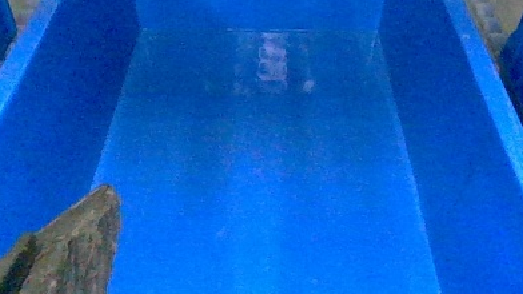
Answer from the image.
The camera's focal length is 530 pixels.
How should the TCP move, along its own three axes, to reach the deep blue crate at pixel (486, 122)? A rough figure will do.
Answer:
The gripper should go 5 in to the right, 5 in down and 9 in forward.
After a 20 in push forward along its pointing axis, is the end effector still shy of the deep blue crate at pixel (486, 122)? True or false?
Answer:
False.
